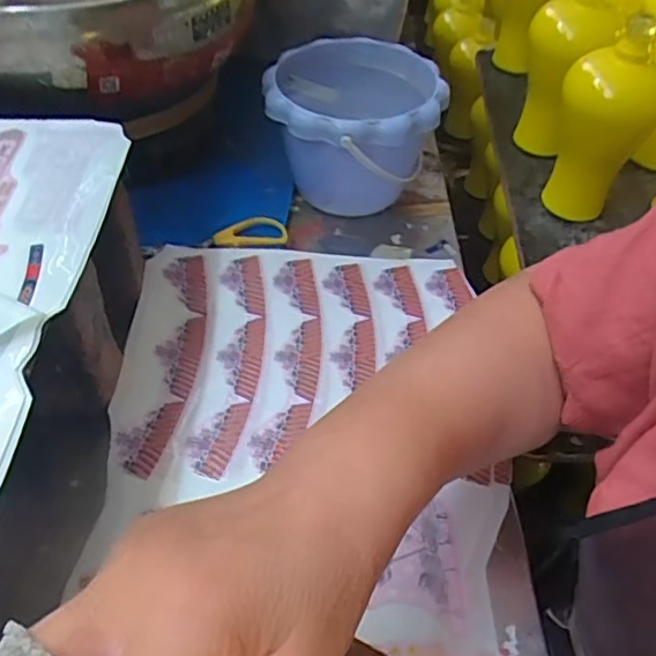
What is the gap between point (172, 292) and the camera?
0.526m

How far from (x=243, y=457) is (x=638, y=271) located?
26.8 cm

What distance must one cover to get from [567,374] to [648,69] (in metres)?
0.444

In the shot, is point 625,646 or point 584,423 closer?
point 625,646

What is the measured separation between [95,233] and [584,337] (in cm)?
28.1

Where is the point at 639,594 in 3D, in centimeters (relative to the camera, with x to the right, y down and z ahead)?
(12.0, 10.2, 24.5)

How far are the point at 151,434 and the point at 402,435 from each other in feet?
0.774

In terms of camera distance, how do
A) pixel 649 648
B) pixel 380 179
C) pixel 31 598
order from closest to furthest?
pixel 649 648, pixel 31 598, pixel 380 179

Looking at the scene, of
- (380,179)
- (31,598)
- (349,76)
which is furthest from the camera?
(349,76)

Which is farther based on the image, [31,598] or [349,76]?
[349,76]

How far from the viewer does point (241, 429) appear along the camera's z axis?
448 millimetres

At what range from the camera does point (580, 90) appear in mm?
650

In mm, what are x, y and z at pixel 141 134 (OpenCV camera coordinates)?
(-159, -165, 553)

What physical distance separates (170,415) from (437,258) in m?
0.271

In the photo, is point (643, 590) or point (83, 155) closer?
point (643, 590)

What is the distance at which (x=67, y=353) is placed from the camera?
15.63 inches

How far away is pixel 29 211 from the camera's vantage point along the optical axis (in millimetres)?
389

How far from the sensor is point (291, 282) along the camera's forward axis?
1.785ft

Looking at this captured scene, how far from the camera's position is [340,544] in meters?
0.216

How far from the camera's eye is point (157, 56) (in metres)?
0.478

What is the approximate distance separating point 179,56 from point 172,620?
42.7 centimetres

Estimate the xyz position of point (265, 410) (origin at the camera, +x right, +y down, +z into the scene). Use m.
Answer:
(-0.045, 0.059, 0.459)

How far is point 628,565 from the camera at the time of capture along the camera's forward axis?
254mm
